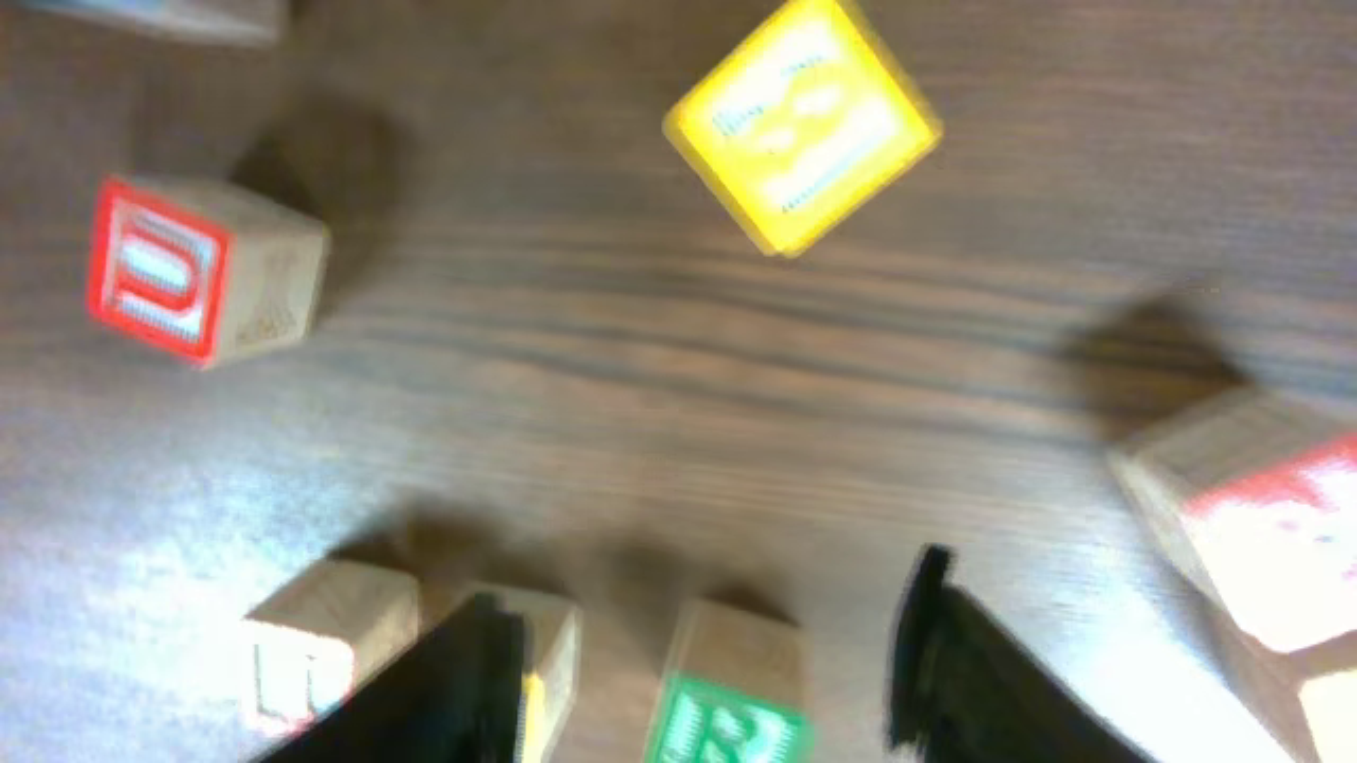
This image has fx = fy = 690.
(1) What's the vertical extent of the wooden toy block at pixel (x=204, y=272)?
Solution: It's 3.1 cm tall.
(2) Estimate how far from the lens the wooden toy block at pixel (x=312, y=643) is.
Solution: Around 15.8 cm.
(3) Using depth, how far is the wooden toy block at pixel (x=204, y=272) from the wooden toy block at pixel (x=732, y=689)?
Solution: Just about 13.8 cm.
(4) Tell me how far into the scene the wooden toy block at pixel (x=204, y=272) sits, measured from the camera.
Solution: Maybe 13.8 cm.
